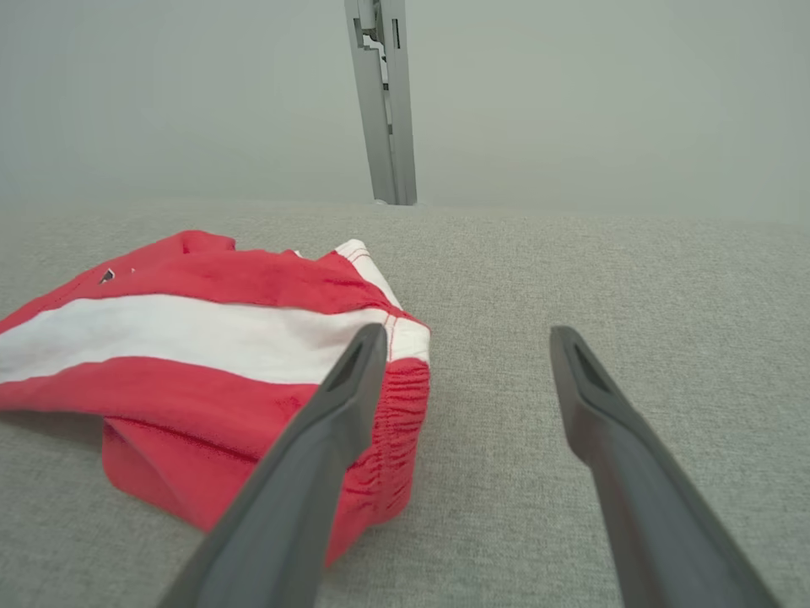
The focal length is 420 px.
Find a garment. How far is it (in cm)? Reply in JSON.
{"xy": [185, 344], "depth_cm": 16.1}
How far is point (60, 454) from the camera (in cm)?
18.3
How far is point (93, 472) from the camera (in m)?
0.176
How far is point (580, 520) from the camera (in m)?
0.161
